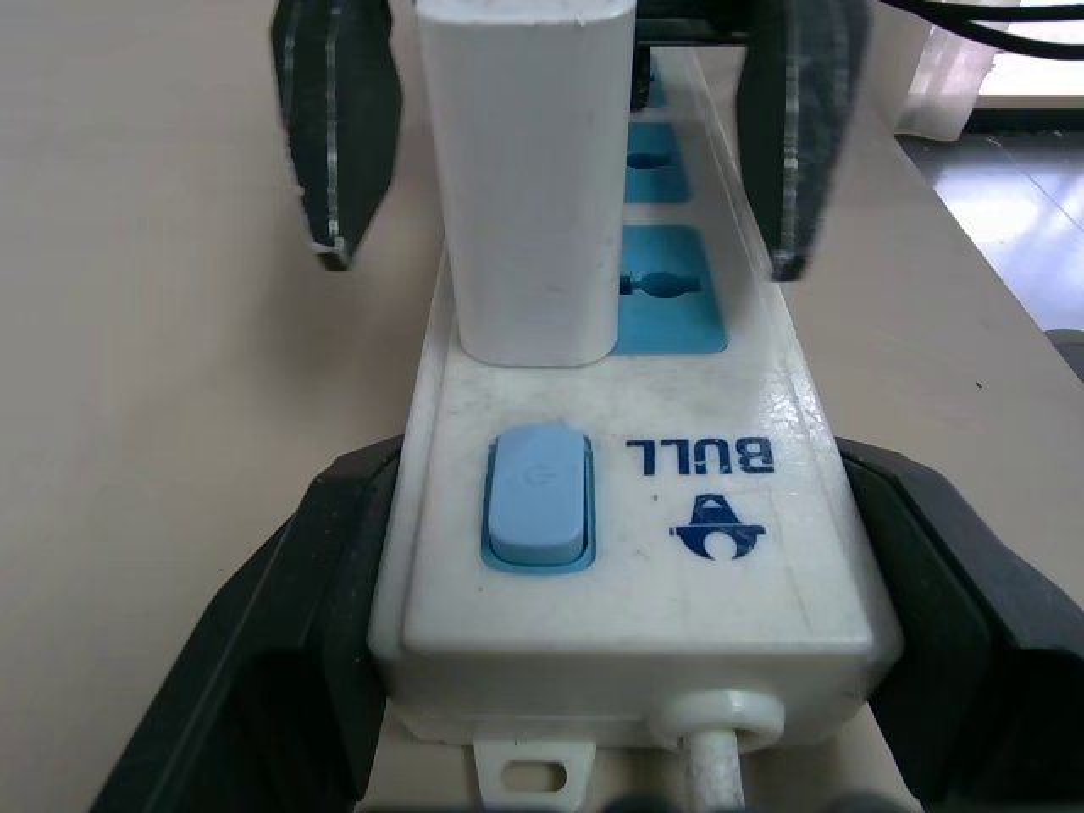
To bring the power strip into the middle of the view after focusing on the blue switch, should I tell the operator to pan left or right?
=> right
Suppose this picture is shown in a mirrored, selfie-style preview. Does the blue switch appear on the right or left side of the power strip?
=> right
